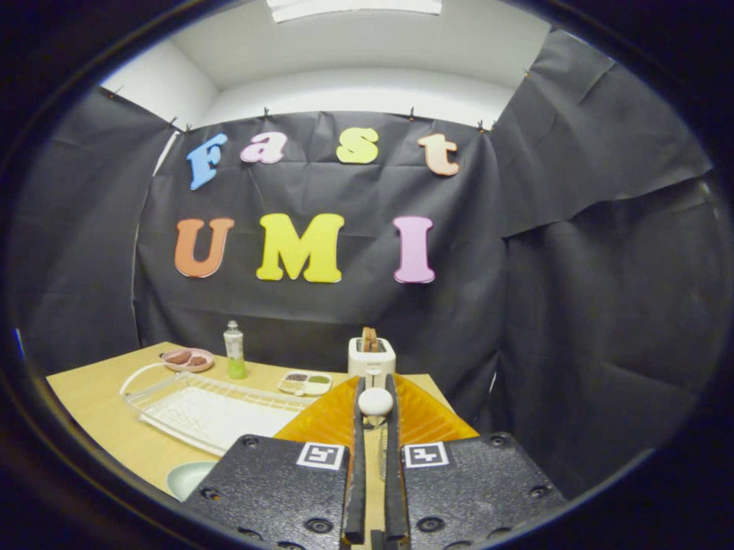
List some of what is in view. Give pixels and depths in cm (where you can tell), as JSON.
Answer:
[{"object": "pale green plate", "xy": [187, 477]}, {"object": "table", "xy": [95, 398]}, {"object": "white spoon", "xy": [376, 401]}, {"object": "white dish rack", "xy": [209, 412], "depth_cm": 38.3}, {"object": "orange basket", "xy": [428, 415]}]

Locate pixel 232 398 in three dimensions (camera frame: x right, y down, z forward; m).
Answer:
(-0.353, 0.361, 0.488)

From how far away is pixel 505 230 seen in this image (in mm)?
995

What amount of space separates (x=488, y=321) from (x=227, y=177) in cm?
141.7

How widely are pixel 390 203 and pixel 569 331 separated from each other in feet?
2.903

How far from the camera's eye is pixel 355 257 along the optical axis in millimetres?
984

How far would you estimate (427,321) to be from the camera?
99.3cm

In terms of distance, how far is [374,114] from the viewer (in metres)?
1.053

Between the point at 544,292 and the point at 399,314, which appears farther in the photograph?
the point at 399,314

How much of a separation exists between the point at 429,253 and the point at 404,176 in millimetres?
415

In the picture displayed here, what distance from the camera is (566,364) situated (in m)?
0.500

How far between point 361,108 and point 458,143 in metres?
0.579

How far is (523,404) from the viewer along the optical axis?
652 millimetres

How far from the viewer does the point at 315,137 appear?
1.003 metres

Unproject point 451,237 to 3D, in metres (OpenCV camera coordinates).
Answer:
(0.366, -0.187, 1.020)

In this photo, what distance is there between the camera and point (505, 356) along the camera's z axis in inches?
35.13

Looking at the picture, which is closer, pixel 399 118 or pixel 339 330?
pixel 339 330

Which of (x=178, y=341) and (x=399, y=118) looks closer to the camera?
(x=178, y=341)
